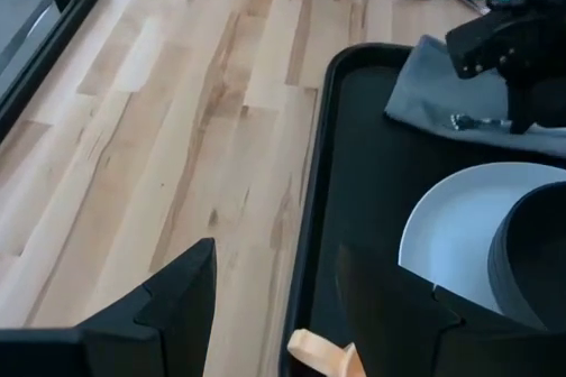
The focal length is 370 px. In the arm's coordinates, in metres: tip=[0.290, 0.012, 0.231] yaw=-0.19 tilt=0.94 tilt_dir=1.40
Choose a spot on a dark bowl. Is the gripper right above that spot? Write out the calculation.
Dark bowl: pixel (544, 259)
Going straight down, the gripper lands at: (262, 370)
Error right in the image: about 0.252 m
Error up in the image: about 0.084 m
Image right, in the arm's axes = (cos(yaw), sin(yaw)) = (cos(-0.19), sin(-0.19)) = (0.982, -0.189)
Image up, in the arm's axes = (-sin(yaw), cos(yaw)) = (0.189, 0.982)
Move = error right * image right + error up * image up = 0.252 * (0.982, -0.189) + 0.084 * (0.189, 0.982) = (0.263, 0.035) m
Goal = tip + move = (0.290, 0.012) + (0.263, 0.035) = (0.553, 0.047) m
Length of the move = sqrt(0.263^2 + 0.035^2) = 0.265 m
Lined up (within 0.02 m)? 0.265 >= 0.02, so no
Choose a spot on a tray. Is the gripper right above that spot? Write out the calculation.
Tray: pixel (381, 161)
Going straight down, the gripper lands at: (262, 370)
Error right in the image: about 0.135 m
Error up in the image: about 0.207 m
Image right, in the arm's axes = (cos(yaw), sin(yaw)) = (cos(-0.19), sin(-0.19)) = (0.982, -0.189)
Image up, in the arm's axes = (-sin(yaw), cos(yaw)) = (0.189, 0.982)
Move = error right * image right + error up * image up = 0.135 * (0.982, -0.189) + 0.207 * (0.189, 0.982) = (0.172, 0.178) m
Goal = tip + move = (0.290, 0.012) + (0.172, 0.178) = (0.462, 0.190) m
Length of the move = sqrt(0.172^2 + 0.178^2) = 0.248 m
Lined up (within 0.02 m)? 0.248 >= 0.02, so no
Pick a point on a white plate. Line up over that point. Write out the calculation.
White plate: pixel (460, 210)
Going straight down, the gripper lands at: (262, 370)
Error right in the image: about 0.198 m
Error up in the image: about 0.139 m
Image right, in the arm's axes = (cos(yaw), sin(yaw)) = (cos(-0.19), sin(-0.19)) = (0.982, -0.189)
Image up, in the arm's axes = (-sin(yaw), cos(yaw)) = (0.189, 0.982)
Move = error right * image right + error up * image up = 0.198 * (0.982, -0.189) + 0.139 * (0.189, 0.982) = (0.221, 0.099) m
Goal = tip + move = (0.290, 0.012) + (0.221, 0.099) = (0.511, 0.111) m
Length of the move = sqrt(0.221^2 + 0.099^2) = 0.242 m
Already lined up (within 0.02 m)? 0.242 >= 0.02, so no
